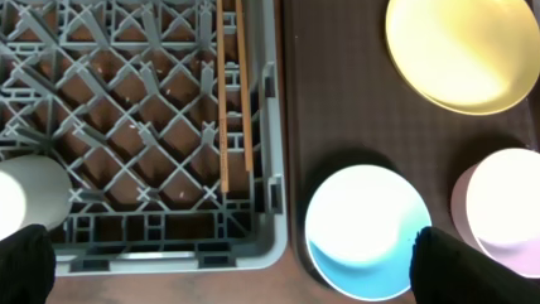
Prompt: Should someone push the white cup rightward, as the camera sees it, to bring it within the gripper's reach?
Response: yes

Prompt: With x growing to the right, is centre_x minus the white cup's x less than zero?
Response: no

